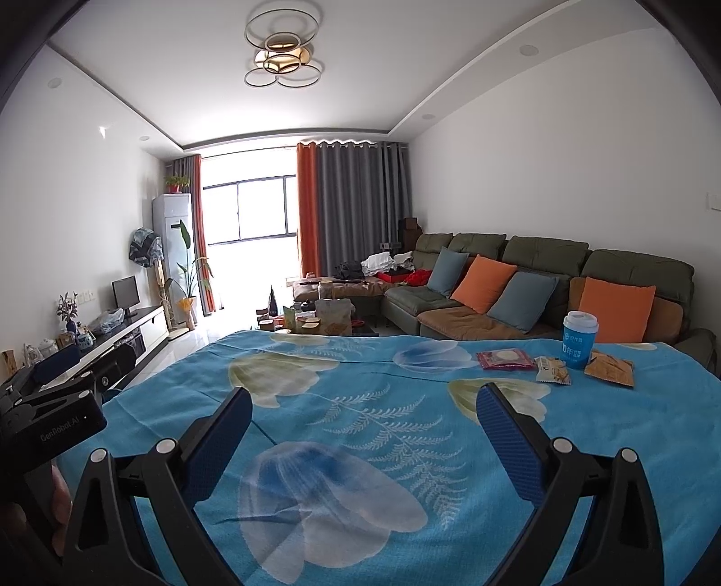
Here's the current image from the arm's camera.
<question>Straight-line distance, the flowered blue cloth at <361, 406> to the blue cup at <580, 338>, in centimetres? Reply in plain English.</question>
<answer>About 31.7 centimeters.</answer>
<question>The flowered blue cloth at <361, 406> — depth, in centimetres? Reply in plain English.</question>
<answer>Maybe 29.0 centimeters.</answer>
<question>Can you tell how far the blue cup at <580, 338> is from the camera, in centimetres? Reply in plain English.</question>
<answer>Estimated at 30.3 centimeters.</answer>
